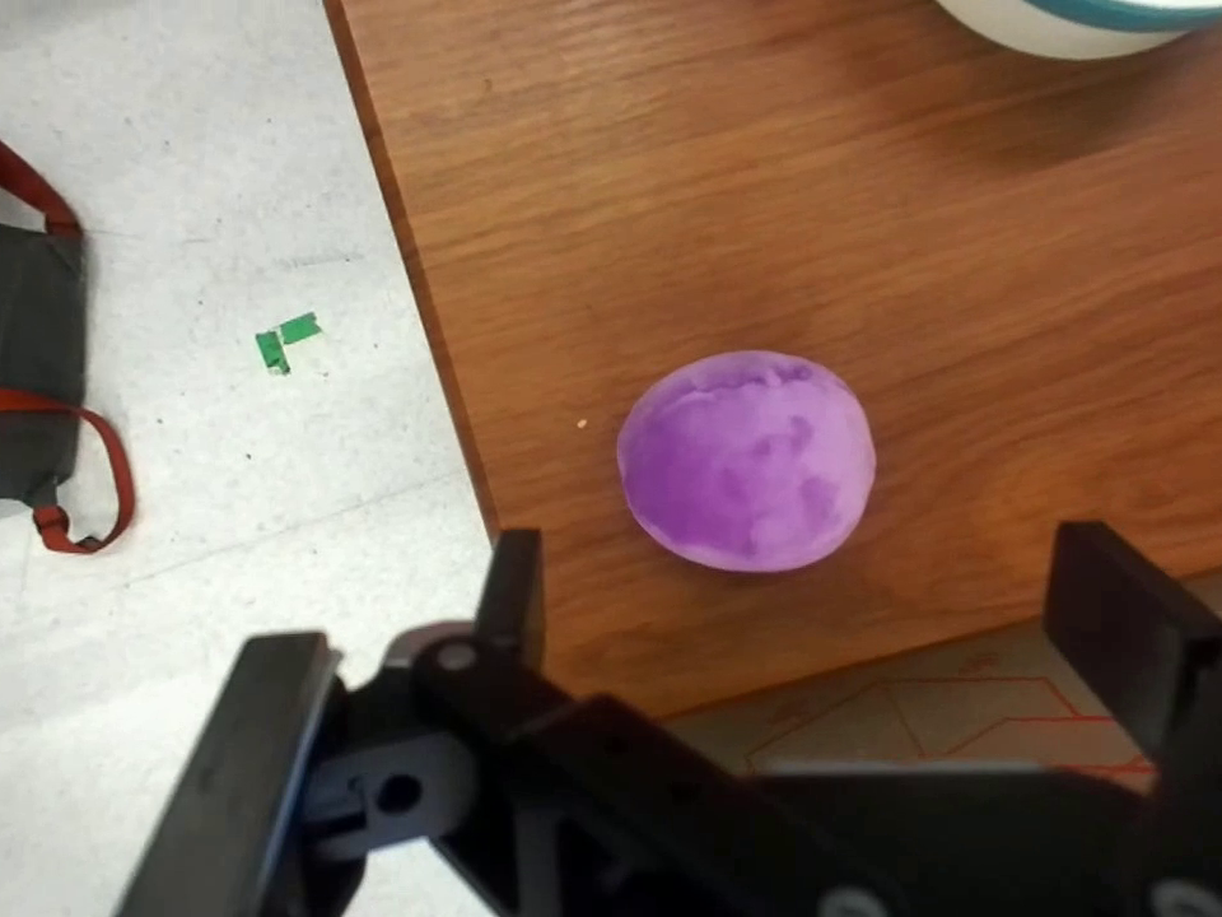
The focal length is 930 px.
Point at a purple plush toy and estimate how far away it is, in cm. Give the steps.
Pixel: (742, 443)
Edges: (619, 461), (875, 461)
Span in pixels = 875 − 619 = 256 px
Real span ≈ 6.7 cm
Distance from the camera = focal length × real span / span in pixels = 930 × 6.7 / 256 = 24.3 cm
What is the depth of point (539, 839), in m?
0.10
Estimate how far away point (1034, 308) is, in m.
0.28
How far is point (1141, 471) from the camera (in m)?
0.29
